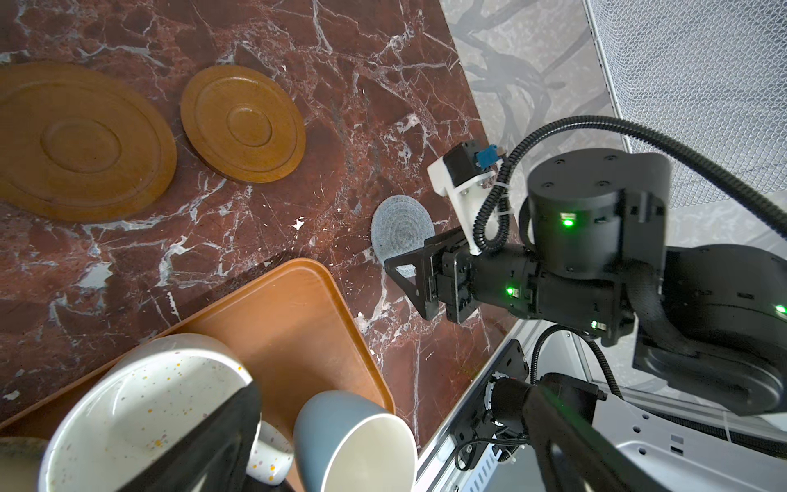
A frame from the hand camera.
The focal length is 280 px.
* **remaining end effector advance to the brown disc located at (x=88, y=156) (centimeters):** 15.4
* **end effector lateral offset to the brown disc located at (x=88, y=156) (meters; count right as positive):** -0.225
